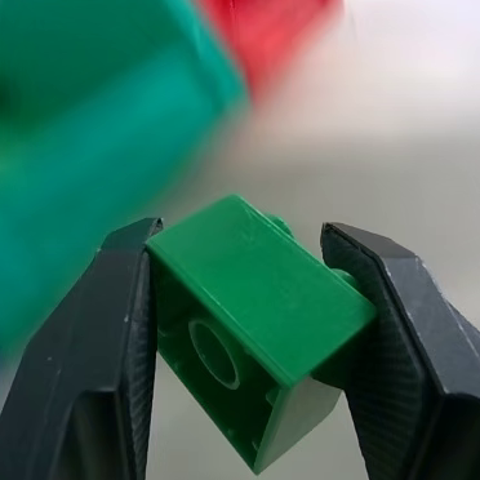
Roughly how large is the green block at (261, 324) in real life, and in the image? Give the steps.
Actual span ≈ 4.0 cm
Opposite edges: (180, 223), (330, 410)
Span in the image = √((330 - 180)² + (410 - 223)²) = 240 px
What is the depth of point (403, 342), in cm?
6.5
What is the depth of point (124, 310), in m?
0.070
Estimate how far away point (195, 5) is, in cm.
18.0
